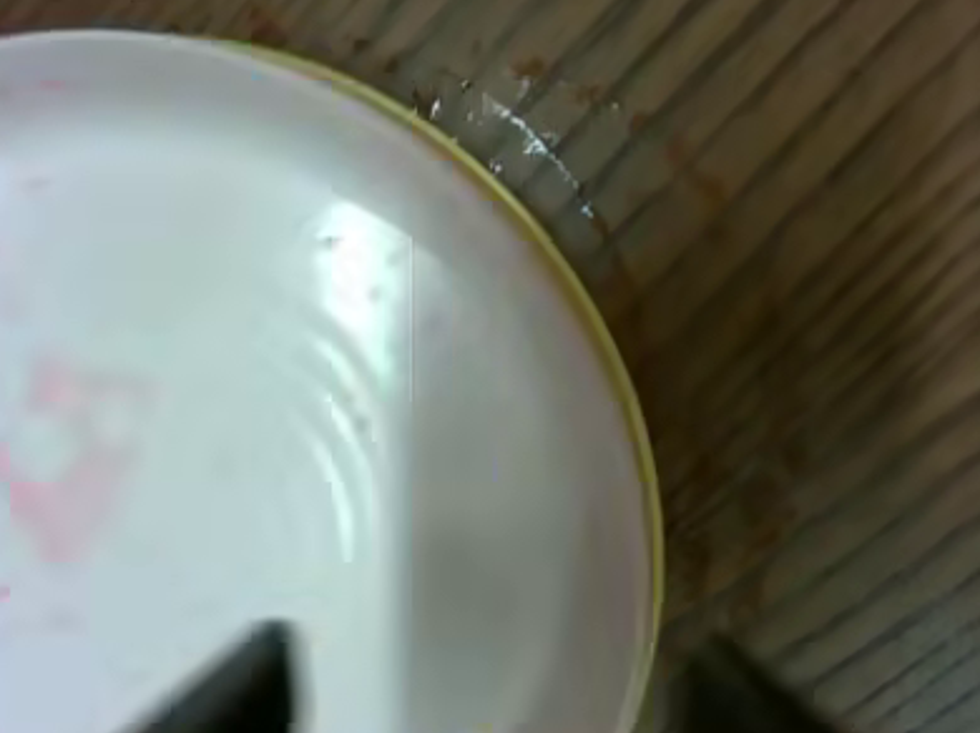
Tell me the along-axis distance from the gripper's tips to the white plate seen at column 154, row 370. I'd say 0.074 m.
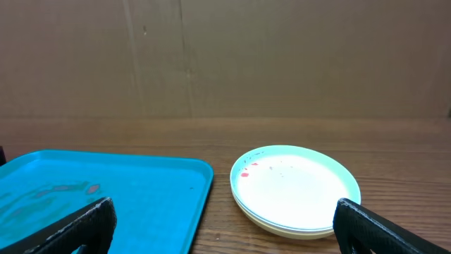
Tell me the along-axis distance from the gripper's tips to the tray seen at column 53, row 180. I'd say 0.262 m.
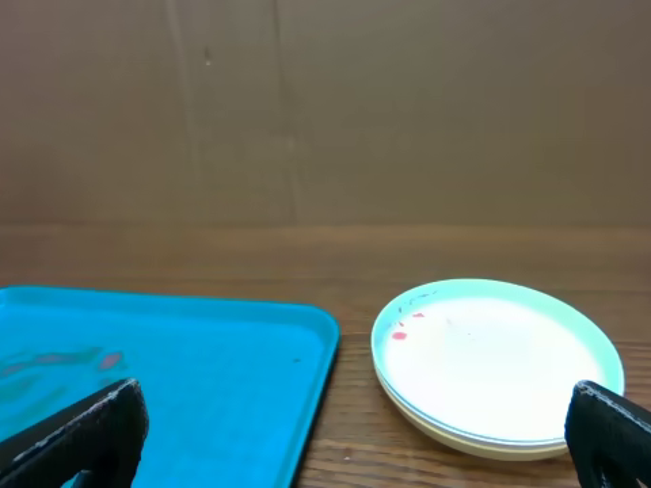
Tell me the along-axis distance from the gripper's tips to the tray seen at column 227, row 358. I'd say 0.236 m.
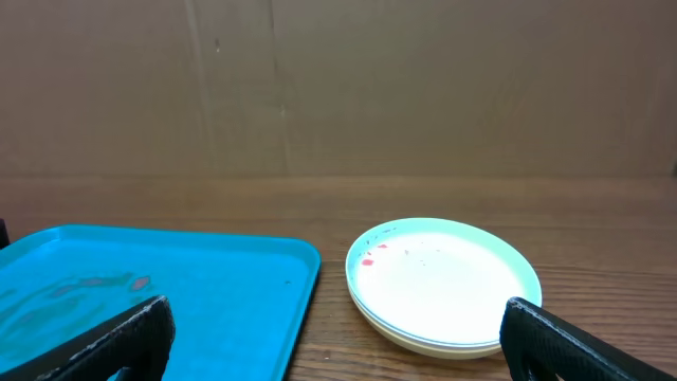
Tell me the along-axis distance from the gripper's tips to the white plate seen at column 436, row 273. I'd say 0.234 m.
